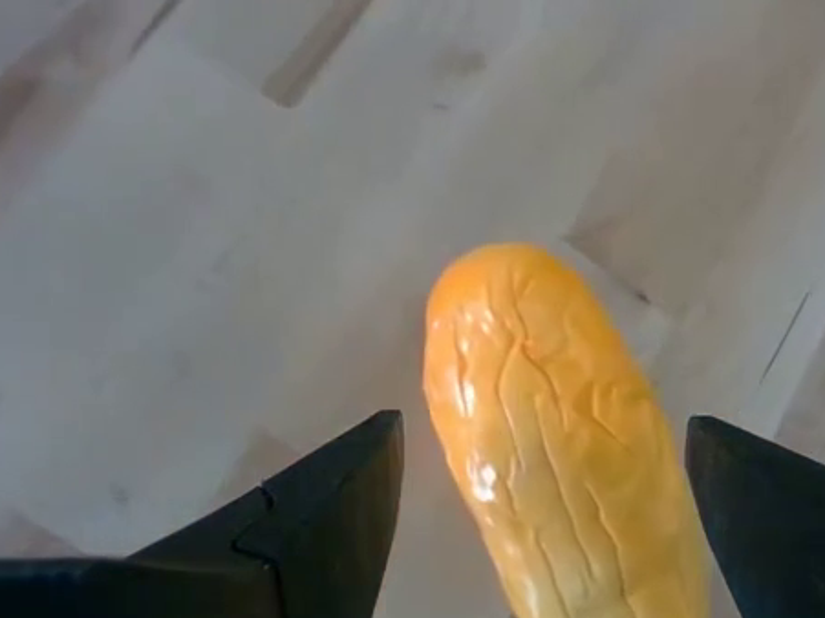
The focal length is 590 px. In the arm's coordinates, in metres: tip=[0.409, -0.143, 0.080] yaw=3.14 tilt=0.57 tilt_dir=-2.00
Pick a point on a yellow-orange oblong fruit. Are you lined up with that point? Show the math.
Yellow-orange oblong fruit: pixel (547, 417)
Going straight down, the gripper lands at: (529, 437)
Gap right in the image ≈ 0.004 m
Gap up in the image ≈ 0.004 m
Image right, in the arm's axes = (cos(yaw), sin(yaw)) = (cos(3.14), sin(3.14)) = (-1.000, 0.002)
Image up, in the arm's axes = (-sin(yaw), cos(yaw)) = (-0.002, -1.000)
Move = gap right · image right + gap up · image up = 0.004 · (-1.000, 0.002) + 0.004 · (-0.002, -1.000) = (-0.004, -0.004) m
Goal = tip + move = (0.409, -0.143) + (-0.004, -0.004) = (0.405, -0.147) m
Distance to move = √((-0.004)² + (-0.004)²) = 0.006 m
Lined up (within 0.02 m)? 0.006 < 0.02, so yes
